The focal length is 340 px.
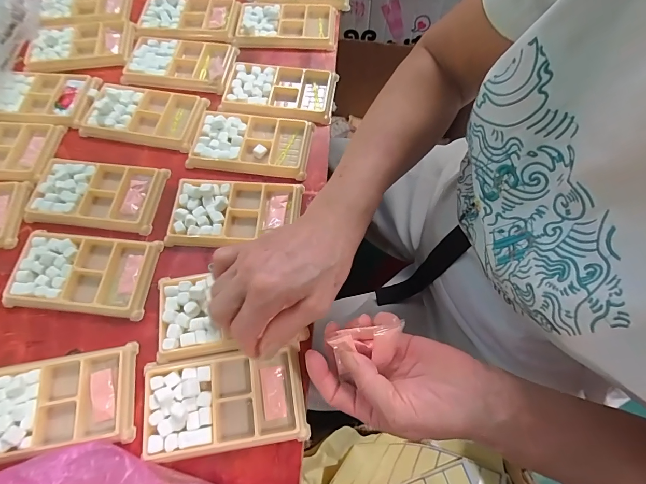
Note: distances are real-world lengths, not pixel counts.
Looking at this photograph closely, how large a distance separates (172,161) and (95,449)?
0.940ft

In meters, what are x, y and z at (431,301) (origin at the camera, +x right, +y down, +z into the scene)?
(0.132, 0.073, 0.421)

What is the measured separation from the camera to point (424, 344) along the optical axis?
0.281m

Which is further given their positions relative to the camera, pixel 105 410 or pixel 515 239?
pixel 105 410

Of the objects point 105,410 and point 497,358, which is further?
point 497,358

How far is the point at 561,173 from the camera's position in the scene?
0.719ft

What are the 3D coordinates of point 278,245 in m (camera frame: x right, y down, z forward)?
(-0.033, 0.003, 0.256)

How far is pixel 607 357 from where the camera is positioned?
181mm

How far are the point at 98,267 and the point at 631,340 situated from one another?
0.426 meters

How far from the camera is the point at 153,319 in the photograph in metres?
0.329

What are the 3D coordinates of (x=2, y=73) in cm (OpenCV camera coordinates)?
(-40.1, -21.1, 43.0)

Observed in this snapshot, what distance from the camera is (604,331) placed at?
0.589 feet

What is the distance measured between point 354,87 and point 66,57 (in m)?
0.647

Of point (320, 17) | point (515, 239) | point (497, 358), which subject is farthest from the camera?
point (320, 17)

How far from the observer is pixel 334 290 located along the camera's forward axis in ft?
0.824

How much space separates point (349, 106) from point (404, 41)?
22.8 cm

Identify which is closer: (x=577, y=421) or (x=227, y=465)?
(x=577, y=421)

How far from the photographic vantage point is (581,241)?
0.676 feet

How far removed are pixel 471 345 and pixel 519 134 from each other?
237 mm

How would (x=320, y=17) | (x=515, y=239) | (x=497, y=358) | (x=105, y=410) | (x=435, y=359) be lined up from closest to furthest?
(x=515, y=239) → (x=435, y=359) → (x=105, y=410) → (x=497, y=358) → (x=320, y=17)

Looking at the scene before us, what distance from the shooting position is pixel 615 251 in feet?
0.614

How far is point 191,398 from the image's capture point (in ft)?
0.955

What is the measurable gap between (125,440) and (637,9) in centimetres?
44.1
